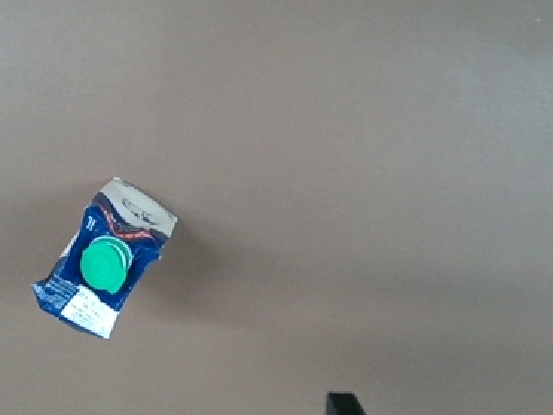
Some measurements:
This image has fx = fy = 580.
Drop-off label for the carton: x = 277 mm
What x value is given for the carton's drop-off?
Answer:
The drop-off x value is 277 mm.
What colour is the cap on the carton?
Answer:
Bright green.
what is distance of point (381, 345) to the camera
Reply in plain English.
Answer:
Close to 60.4 centimeters.
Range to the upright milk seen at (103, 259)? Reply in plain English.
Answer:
Its depth is about 36.4 centimeters.
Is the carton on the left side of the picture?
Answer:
Yes, the carton is on the left side.
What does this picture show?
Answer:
A drink carton with a screw cap sits on a plain surface, with a small dark object at the bottom edge.
